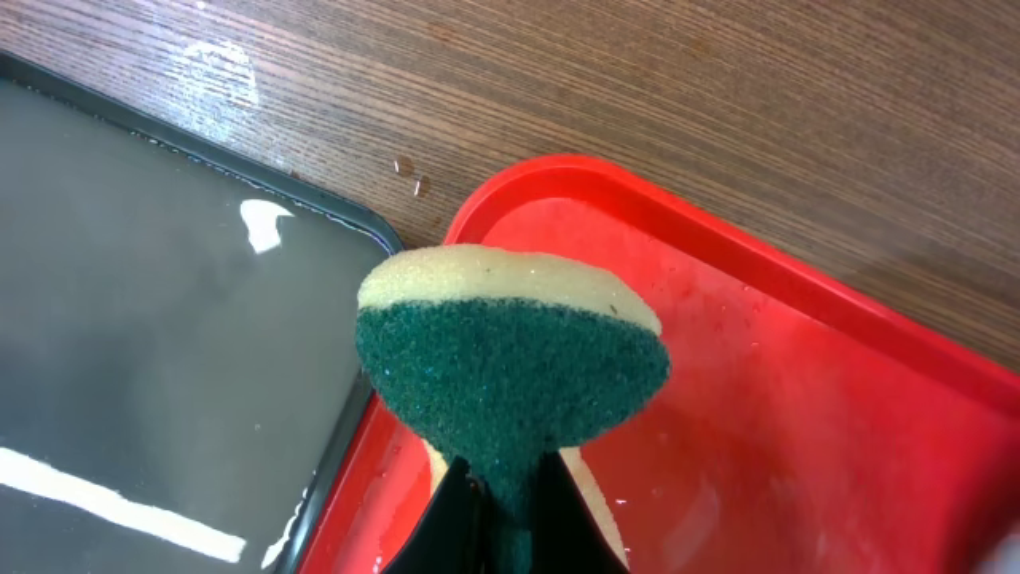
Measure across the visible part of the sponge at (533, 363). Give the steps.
Actual span ≈ 4.4 cm
Endpoints: (424, 438), (635, 294)
Span in pixels = √((635 − 424)² + (438 − 294)²) = 255 px
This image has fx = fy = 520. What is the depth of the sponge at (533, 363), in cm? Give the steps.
Depth = focal length × actual span / span in pixels = 520 × 4.4 / 255 = 9.0 cm
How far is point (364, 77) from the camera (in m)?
0.20
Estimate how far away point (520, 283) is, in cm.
8.7
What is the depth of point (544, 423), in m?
0.08
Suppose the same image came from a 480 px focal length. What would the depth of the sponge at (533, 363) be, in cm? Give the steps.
Depth = focal length × actual span / span in pixels = 480 × 4.4 / 255 = 8.3 cm
